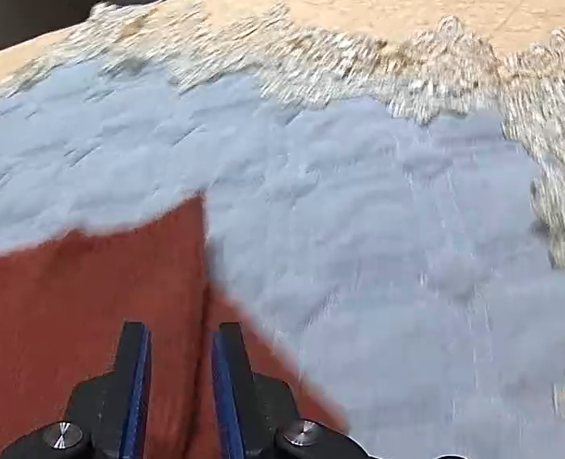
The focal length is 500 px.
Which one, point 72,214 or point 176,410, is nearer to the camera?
point 176,410

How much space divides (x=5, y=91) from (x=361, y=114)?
293 millimetres

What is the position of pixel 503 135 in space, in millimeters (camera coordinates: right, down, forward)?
(107, -42, 218)

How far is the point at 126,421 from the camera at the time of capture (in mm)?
81

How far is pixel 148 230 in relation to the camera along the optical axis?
0.212 meters

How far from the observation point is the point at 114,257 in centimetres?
20.3

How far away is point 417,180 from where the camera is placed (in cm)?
21.3

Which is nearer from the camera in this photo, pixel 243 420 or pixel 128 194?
pixel 243 420

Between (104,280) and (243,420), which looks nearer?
(243,420)

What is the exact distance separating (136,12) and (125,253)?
0.907 feet

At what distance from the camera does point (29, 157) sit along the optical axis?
0.285 metres

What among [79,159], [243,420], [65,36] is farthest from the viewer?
[65,36]

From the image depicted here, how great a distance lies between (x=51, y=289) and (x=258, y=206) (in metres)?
0.099

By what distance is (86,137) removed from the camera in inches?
11.18

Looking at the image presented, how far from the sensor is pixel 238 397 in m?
0.091

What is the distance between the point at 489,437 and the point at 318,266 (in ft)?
0.304

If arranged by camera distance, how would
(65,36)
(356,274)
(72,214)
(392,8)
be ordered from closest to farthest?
1. (356,274)
2. (72,214)
3. (392,8)
4. (65,36)

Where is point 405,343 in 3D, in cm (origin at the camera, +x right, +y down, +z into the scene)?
(4.4, 3.9, 16.8)

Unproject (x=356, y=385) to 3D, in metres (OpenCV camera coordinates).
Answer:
(0.027, 0.052, 0.162)

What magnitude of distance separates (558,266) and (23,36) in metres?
1.087

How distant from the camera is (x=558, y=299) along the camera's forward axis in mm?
163

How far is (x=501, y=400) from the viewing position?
0.484ft

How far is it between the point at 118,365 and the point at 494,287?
13.6 centimetres
